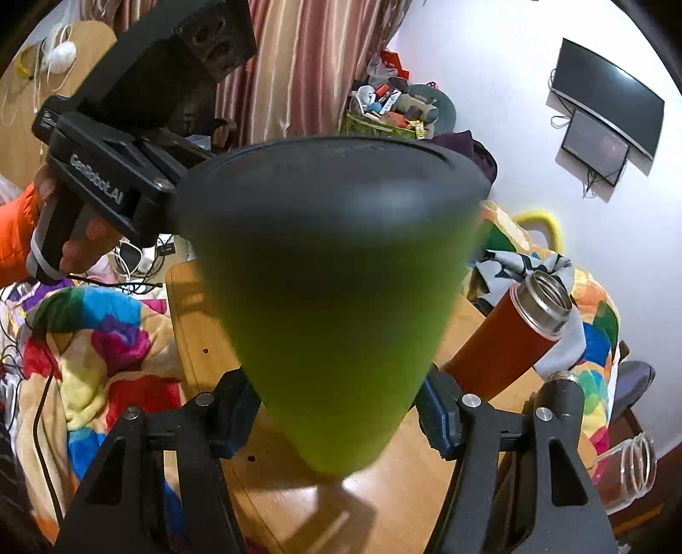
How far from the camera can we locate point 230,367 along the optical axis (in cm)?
19.7

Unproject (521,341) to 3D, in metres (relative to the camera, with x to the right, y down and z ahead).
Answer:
(0.136, 0.043, 0.152)

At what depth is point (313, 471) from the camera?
5.88 inches

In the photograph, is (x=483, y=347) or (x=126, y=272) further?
(x=126, y=272)

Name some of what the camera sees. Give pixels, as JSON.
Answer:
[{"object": "colourful blanket", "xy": [85, 340]}, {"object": "green cup", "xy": [336, 307]}]

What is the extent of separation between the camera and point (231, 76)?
3.827ft

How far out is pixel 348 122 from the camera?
1.750 metres

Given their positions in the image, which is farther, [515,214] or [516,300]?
[515,214]

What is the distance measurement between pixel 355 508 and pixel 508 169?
6.236ft

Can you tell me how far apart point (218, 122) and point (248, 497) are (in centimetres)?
169.7

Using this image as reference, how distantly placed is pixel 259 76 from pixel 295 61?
263 millimetres

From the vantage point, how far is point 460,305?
0.319m

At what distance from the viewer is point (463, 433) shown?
0.065 meters

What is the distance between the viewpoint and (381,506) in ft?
0.443

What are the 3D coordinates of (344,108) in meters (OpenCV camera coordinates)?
(0.077, -1.358, 1.728)

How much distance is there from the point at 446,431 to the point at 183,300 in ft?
0.842

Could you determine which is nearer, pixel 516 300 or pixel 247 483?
pixel 247 483

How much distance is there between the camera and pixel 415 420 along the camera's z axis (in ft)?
0.631
